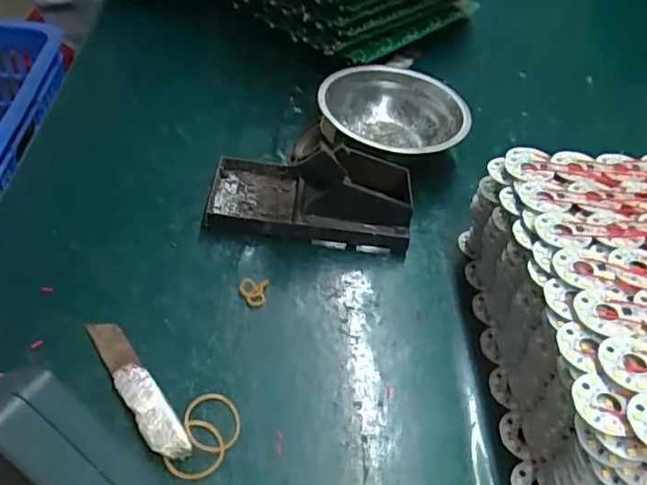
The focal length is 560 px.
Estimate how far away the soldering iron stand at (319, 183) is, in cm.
41.2
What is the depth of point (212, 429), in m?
0.307
